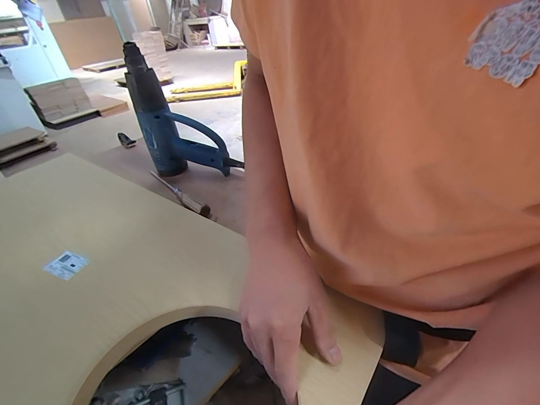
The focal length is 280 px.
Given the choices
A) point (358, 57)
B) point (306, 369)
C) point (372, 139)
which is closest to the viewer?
point (358, 57)

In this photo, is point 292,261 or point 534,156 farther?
point 292,261

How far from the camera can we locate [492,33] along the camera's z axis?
12.6cm

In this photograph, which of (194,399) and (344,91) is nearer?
(344,91)

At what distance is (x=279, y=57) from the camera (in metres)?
0.250

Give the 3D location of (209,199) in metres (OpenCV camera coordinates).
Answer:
(-0.120, -0.005, 0.554)

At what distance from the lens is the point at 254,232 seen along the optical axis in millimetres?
319

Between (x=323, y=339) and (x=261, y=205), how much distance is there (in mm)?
152

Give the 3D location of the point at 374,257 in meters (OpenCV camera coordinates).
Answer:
(0.099, 0.052, 0.264)

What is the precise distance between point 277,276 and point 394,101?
18.2 cm

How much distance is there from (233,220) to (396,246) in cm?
30.3

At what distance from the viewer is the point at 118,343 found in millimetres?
309

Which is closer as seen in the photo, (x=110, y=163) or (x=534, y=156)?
(x=534, y=156)

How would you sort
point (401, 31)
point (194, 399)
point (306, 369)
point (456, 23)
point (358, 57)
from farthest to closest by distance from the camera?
1. point (194, 399)
2. point (306, 369)
3. point (358, 57)
4. point (401, 31)
5. point (456, 23)

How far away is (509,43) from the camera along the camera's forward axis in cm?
12.3

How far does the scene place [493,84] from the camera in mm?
135

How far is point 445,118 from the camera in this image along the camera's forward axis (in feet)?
0.525

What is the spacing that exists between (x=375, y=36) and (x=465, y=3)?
5.6 cm

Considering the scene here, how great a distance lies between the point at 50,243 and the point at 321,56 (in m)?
0.780

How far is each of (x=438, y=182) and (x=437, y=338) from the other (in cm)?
21.3

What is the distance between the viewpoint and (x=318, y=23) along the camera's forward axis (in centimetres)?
19.4

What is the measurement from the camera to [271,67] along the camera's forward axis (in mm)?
267

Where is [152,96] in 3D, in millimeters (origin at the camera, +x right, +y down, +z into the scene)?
(-229, -205, 542)
